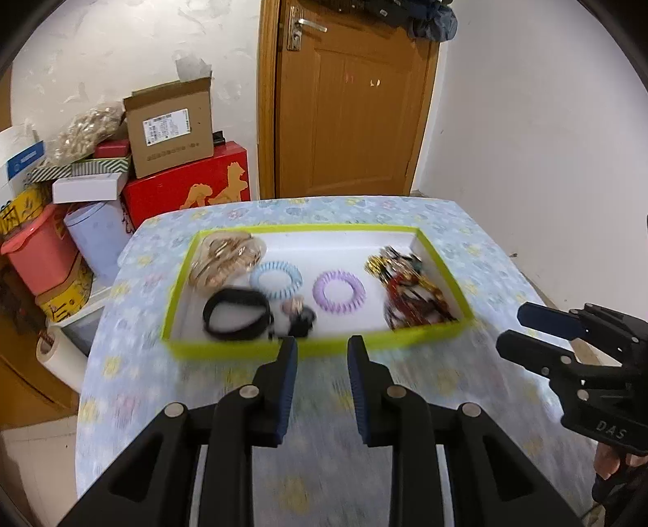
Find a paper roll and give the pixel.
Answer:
[59,357]

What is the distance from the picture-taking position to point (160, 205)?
0.618 m

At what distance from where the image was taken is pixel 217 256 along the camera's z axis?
0.228 m

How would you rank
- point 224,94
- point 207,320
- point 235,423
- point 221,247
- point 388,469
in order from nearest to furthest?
point 235,423 < point 388,469 < point 207,320 < point 221,247 < point 224,94

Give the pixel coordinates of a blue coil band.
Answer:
[277, 279]

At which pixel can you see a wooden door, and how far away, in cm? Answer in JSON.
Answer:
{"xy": [349, 99], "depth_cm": 86.7}

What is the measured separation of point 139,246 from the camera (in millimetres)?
295

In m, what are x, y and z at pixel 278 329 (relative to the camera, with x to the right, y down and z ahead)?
(-0.041, 0.059, 0.219)

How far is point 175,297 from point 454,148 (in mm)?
1436

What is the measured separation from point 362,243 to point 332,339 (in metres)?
0.160

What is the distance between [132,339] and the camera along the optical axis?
18.9 cm

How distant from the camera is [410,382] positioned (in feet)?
0.617

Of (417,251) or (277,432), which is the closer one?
(277,432)

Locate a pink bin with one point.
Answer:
(34, 246)

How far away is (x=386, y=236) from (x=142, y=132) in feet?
2.181

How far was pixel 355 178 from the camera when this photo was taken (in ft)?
3.822

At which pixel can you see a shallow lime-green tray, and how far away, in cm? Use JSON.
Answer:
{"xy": [227, 347], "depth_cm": 17.3}

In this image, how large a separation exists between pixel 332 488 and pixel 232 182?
0.790m

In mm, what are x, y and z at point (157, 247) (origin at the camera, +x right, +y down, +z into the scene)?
(-231, -25, 295)

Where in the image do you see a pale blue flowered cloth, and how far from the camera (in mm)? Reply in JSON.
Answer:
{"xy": [308, 467], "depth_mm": 133}

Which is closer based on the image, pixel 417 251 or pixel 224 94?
pixel 417 251

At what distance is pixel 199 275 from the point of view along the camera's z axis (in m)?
0.220

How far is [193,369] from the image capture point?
0.180m
